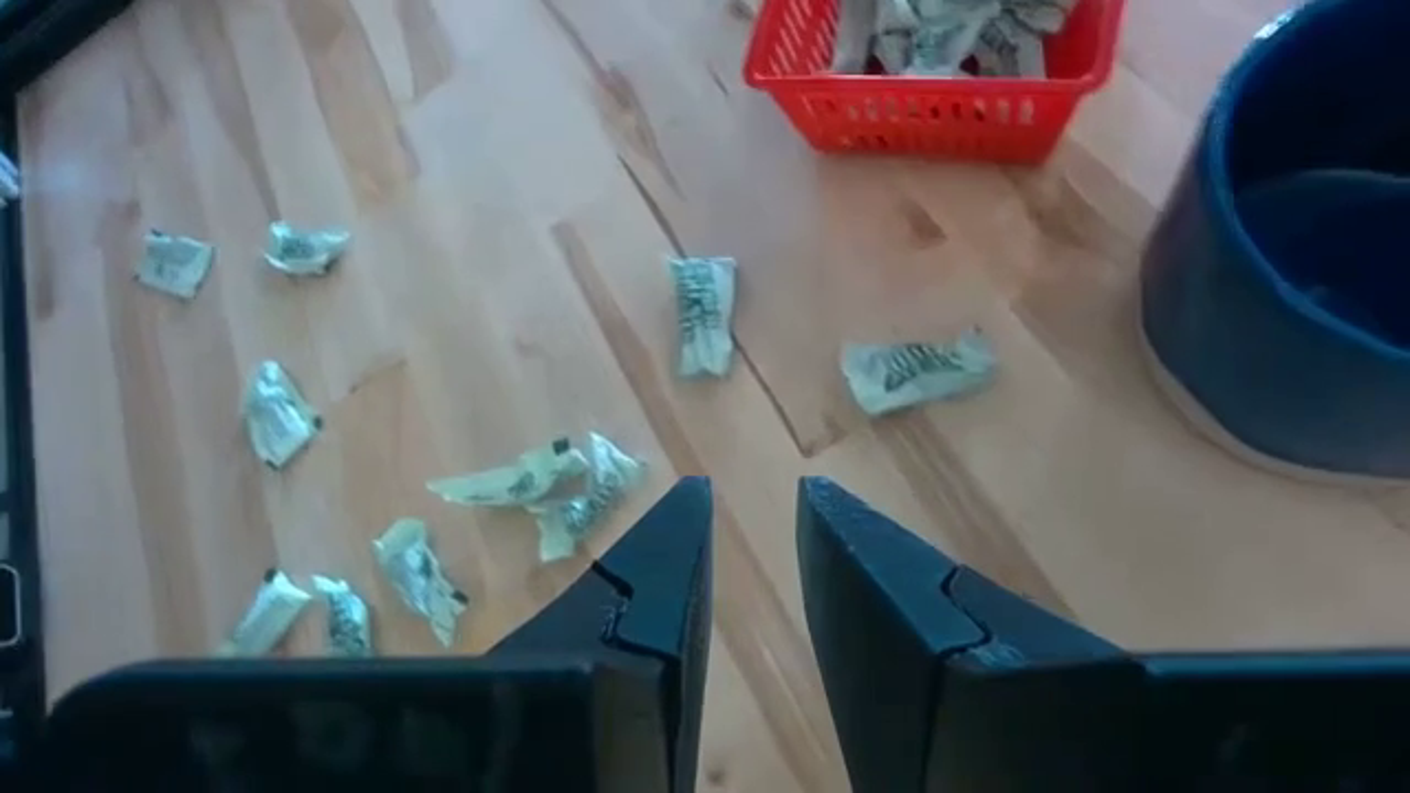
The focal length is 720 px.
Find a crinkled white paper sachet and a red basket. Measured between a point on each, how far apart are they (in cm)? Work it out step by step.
Crinkled white paper sachet: at (904, 375), depth: about 24.3 cm
Red basket: at (985, 117), depth: about 23.2 cm
Offset across the image: about 8.7 cm
Depth offset = 24.3 - 23.2 = 1.1 cm
Distance = sqrt(offset across the image^2 + depth offset^2) = sqrt(8.7^2 + 1.1^2) = 8.8 cm
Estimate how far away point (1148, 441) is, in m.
0.219
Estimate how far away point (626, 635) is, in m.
0.062
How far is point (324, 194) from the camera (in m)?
0.383
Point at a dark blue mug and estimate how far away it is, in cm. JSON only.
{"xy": [1281, 349], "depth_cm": 15.6}
